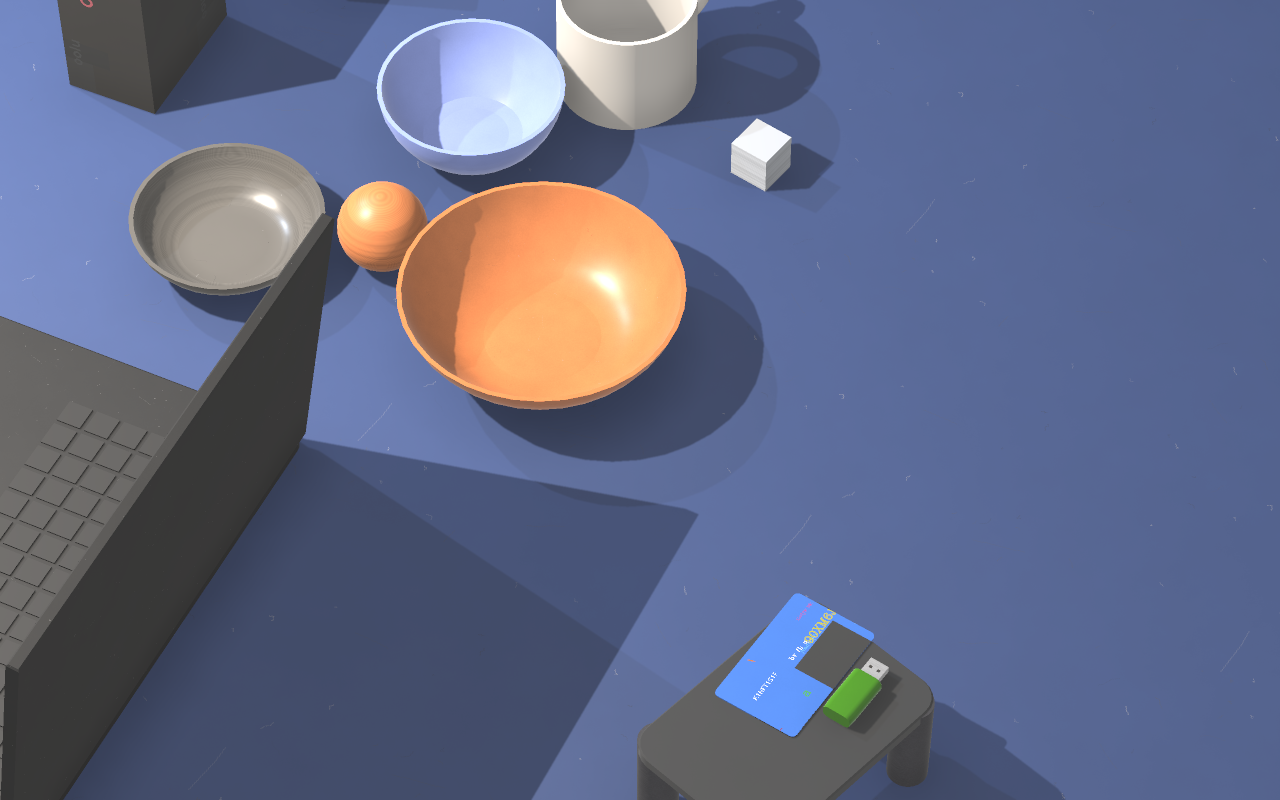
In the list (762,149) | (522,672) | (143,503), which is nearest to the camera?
(143,503)

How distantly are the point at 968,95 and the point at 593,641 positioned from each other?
0.502 metres

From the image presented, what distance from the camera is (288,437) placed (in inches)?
97.67

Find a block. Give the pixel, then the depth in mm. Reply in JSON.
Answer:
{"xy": [760, 154], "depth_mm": 2639}

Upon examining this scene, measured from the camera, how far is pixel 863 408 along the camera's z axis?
8.342 feet

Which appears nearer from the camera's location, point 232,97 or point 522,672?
point 522,672

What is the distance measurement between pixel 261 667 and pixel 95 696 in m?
0.129

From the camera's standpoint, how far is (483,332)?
2.575 metres

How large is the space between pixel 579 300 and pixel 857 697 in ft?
1.296

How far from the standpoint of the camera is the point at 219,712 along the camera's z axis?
94.41 inches

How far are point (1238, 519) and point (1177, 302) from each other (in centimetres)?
17.3

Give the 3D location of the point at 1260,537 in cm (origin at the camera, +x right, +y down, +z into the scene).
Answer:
(37.1, 8.2, 248.1)

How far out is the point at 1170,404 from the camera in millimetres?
2545

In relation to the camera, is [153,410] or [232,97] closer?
[153,410]

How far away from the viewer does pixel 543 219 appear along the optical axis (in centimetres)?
260.2

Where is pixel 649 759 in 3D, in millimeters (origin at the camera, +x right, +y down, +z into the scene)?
(5, 199, 2296)

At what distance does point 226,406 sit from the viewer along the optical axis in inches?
90.77

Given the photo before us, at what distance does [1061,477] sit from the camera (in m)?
2.509
